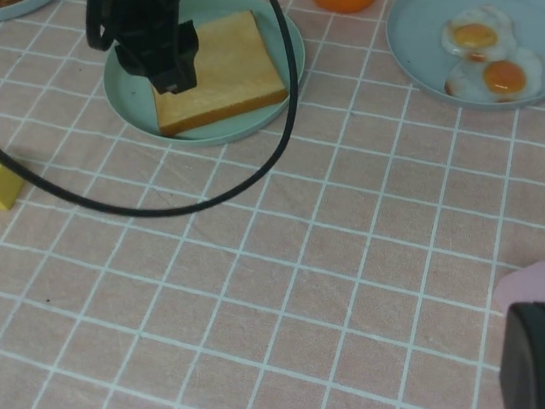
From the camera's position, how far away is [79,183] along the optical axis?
0.515 m

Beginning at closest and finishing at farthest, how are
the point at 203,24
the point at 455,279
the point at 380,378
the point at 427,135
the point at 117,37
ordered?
the point at 117,37, the point at 380,378, the point at 455,279, the point at 427,135, the point at 203,24

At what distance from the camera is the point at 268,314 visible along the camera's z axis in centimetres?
42.8

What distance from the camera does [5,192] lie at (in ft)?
1.631

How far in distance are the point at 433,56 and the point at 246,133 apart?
7.63 inches

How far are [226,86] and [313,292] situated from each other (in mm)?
205

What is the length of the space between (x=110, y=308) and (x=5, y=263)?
10.2 centimetres

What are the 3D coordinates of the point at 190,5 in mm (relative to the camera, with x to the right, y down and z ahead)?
(-85, -206, 609)

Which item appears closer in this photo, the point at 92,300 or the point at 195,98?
the point at 92,300

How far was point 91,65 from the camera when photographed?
592mm

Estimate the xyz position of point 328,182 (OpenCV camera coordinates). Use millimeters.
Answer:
(48, -19, 482)

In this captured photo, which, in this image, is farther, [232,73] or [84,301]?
[232,73]

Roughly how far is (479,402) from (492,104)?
0.818 ft

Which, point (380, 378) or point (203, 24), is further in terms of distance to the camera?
point (203, 24)

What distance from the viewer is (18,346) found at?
0.442m

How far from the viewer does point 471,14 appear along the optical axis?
55.0cm

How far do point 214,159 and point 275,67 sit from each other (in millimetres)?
103

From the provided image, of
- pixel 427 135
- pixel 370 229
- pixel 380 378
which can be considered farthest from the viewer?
pixel 427 135

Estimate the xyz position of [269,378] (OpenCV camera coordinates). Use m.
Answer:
(-0.002, 0.121, 0.404)

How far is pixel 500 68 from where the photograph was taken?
50.9 cm

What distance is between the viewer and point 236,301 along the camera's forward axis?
437mm

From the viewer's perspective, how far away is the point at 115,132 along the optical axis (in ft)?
1.776

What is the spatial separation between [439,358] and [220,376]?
0.504 feet
